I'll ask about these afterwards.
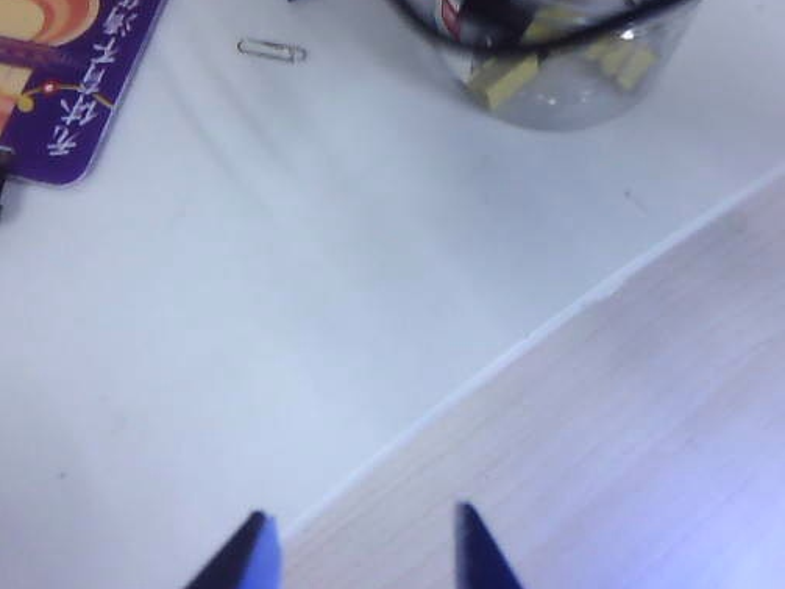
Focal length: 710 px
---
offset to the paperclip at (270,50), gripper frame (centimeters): 6.0 left, then 0.9 up, then 22.3 forward
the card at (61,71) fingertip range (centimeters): 24.6
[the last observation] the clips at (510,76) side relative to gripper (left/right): right
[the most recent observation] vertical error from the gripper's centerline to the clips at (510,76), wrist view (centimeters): 0.5 up
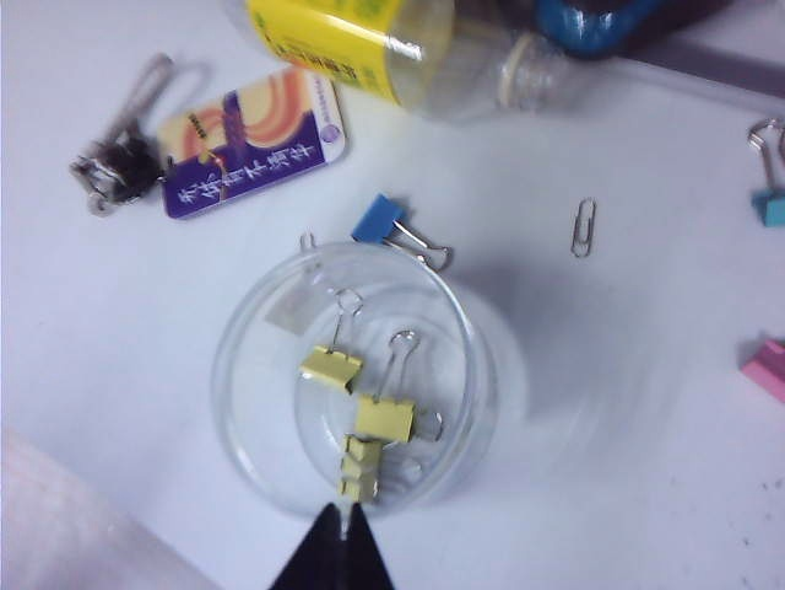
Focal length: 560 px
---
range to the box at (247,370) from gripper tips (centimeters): 19.5
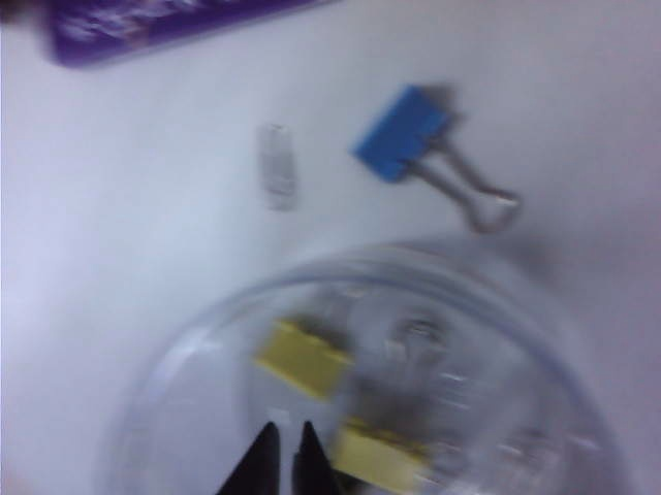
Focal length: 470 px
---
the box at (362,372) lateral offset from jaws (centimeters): 1.6 right
